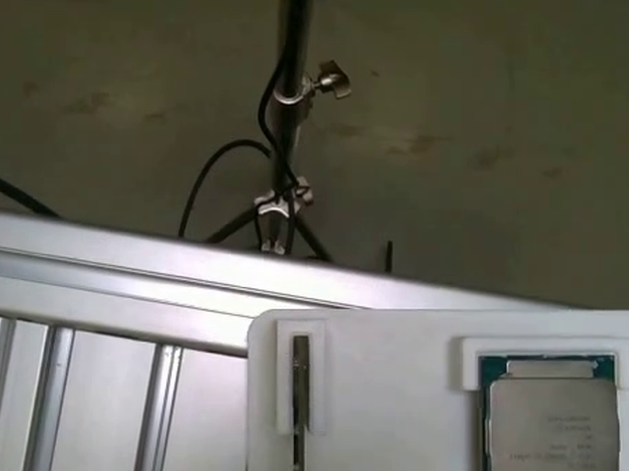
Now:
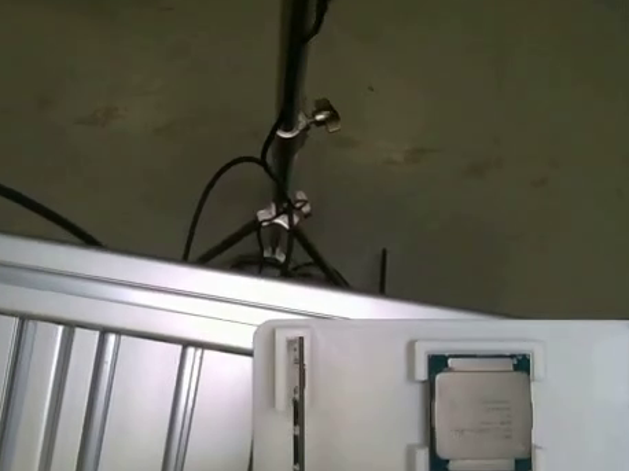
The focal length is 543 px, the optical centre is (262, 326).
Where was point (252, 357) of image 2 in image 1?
[245, 358]
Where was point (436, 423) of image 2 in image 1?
[490, 447]
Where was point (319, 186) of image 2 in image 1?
[319, 176]
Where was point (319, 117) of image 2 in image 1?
[325, 81]
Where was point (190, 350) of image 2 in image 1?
[166, 350]
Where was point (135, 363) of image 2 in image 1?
[95, 364]
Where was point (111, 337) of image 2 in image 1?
[64, 332]
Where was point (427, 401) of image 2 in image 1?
[478, 418]
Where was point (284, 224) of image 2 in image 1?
[284, 212]
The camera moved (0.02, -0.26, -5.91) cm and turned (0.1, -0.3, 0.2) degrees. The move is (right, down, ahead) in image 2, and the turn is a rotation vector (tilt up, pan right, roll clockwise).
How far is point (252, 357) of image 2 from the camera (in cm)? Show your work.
In image 1: (245, 358)
Lens distortion: small
With the camera's turn undone = (245, 358) rotated by (-0.1, 0.3, -0.2) degrees = (248, 359)
Disparity in x = 248 - 252 = -4 px, too small to triangulate
Estimated depth ≈ 25.6 cm
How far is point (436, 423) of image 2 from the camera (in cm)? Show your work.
In image 1: (490, 447)
Lens distortion: small
With the camera's turn undone = (490, 447) rotated by (-0.1, 0.3, -0.2) degrees = (494, 447)
Disparity in x = 494 - 436 = 58 px
Pixels from centre = 494 - 262 = 232 px
Depth = (focal length × move right - pixels from centre × move ahead) / disparity = (543 × 0.02 - 232 × (-5.91)) / 58 = (10.86 - (-1371.12)) / 58 = 1381.98 / 58 = 23.8 cm
